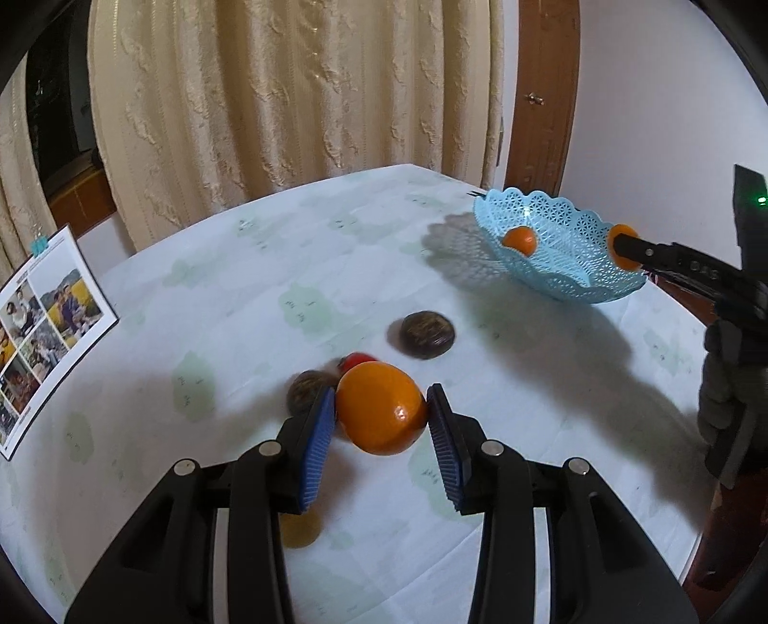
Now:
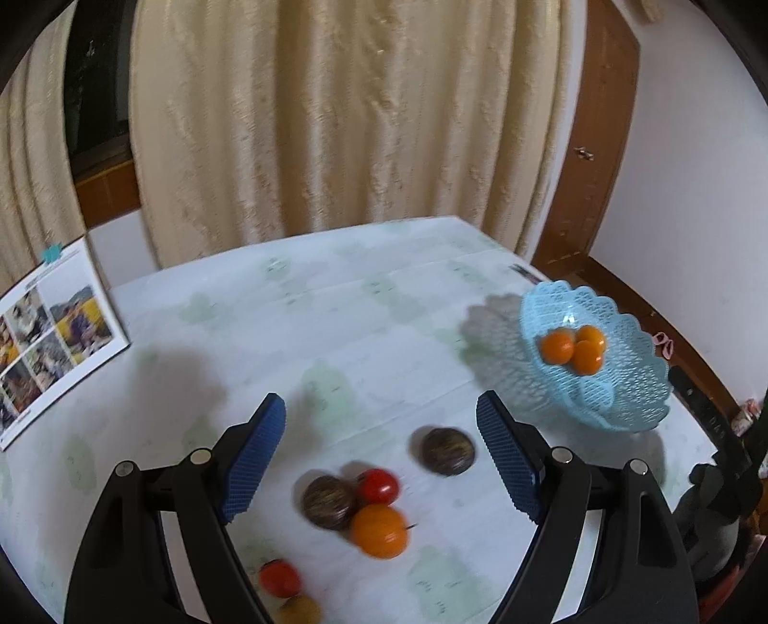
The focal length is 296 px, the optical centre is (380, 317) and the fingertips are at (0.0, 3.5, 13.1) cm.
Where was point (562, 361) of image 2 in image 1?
[526, 252]
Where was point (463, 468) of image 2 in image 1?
[445, 345]
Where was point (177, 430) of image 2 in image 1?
[166, 371]
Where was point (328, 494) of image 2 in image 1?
[311, 383]
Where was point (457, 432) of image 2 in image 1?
[433, 312]
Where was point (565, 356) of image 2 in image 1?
[529, 248]
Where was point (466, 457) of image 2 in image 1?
[446, 332]
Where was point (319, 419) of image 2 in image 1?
[299, 329]
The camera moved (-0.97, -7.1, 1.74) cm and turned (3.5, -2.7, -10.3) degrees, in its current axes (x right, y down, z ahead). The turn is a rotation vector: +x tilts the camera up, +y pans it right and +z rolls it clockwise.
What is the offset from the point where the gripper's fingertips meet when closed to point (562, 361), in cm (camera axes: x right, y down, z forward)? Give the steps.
In image 1: (526, 252)
Lens distortion: too large to triangulate
Depth ≈ 27.5 cm
Right of the camera ≈ 19.7 cm
Down from the camera ≈ 4.8 cm
Offset = (right, down, depth) − fingertips = (19.7, 4.8, 27.5) − (0.0, 3.5, 13.1) = (19.7, 1.3, 14.4) cm
Between the fingers? no
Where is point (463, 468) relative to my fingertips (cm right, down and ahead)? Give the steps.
In image 1: (445, 345)
Lens distortion: too large to triangulate
Depth ≈ 19.4 cm
Right of the camera ≈ 6.2 cm
Down from the camera ≈ 11.3 cm
Offset = (right, down, depth) − fingertips = (6.2, 11.3, 19.4) − (0.0, 3.5, 13.1) = (6.2, 7.8, 6.3) cm
Between the fingers? no
